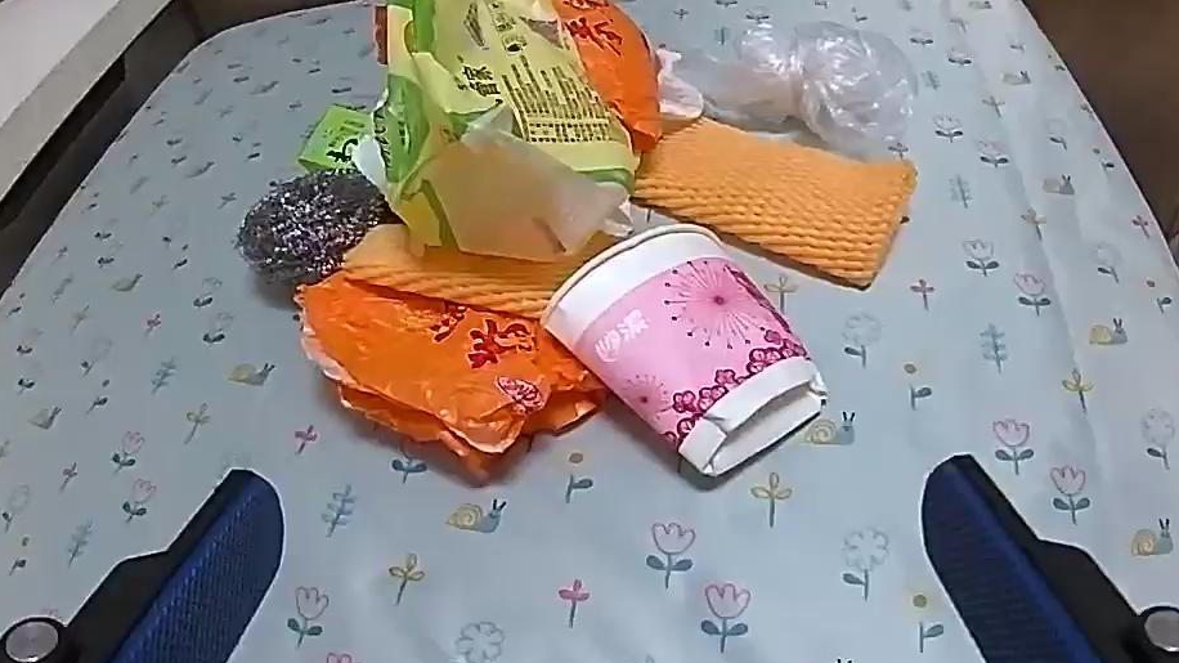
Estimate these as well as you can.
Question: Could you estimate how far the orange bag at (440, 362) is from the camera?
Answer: It's roughly 29.2 cm from the lens.

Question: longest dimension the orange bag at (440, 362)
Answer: That's around 11.9 cm.

